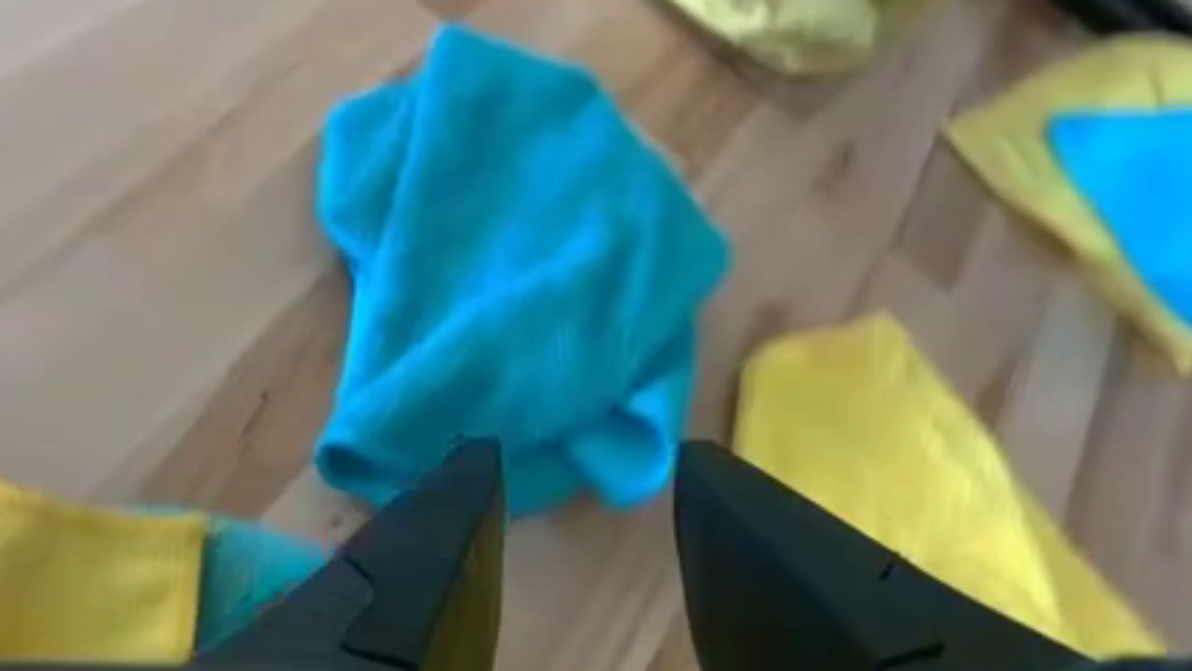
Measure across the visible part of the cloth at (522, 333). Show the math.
Actual size ≈ 17.4 cm
Edges: (522, 52), (522, 513)
Size in the image = 513 − 52 = 461 px
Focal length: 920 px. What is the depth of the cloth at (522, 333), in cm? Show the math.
Depth = focal length × actual size ÷ size in the image = 920 × 17.4 ÷ 461 = 34.7 cm
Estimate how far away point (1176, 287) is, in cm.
45.2
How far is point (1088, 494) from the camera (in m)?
0.421
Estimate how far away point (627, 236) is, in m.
0.333
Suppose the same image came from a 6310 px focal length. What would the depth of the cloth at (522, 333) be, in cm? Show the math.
Depth = focal length × actual size ÷ size in the image = 6310 × 17.4 ÷ 461 = 238.2 cm
